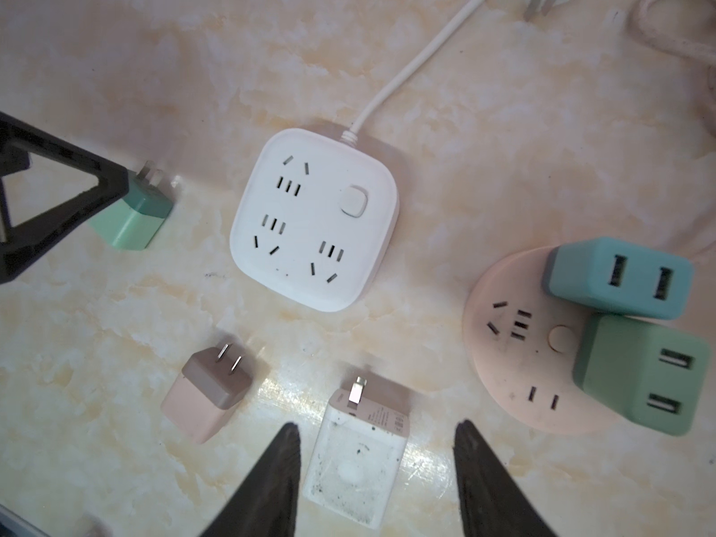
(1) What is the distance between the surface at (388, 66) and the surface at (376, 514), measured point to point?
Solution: roughly 27.8 cm
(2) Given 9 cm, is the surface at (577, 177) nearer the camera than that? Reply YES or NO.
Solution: NO
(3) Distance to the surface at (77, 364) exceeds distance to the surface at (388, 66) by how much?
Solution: roughly 4.2 cm
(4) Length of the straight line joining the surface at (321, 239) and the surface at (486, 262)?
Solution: roughly 11.1 cm
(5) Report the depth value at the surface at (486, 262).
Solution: roughly 20.0 cm
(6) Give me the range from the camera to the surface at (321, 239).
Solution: roughly 19.1 cm
